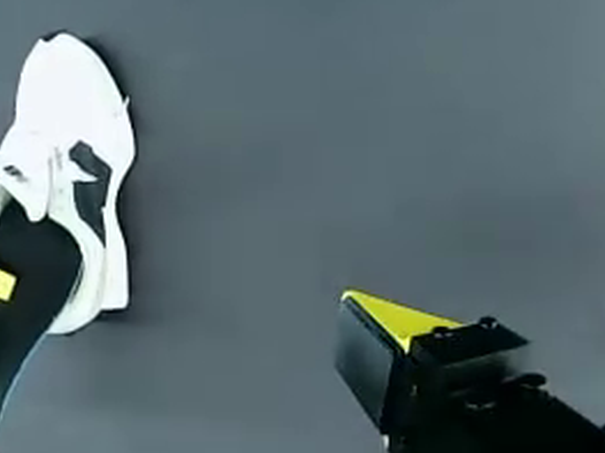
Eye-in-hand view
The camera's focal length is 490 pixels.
What is the distance between the camera and the spot at <362, 148>, in inches? Leave out the unit.
Answer: 17.3
How far back from the lens is the spot at <557, 150>, in inches? Leave out the unit.
Answer: 17.1
Give me the direct distance from the spot at <557, 150> to the spot at <196, 208>. In inches, please. Leave out the unit.
Answer: 14.3
Give me the range from the camera to the spot at <560, 251>. In inches, please. Leave out the unit.
Answer: 17.6
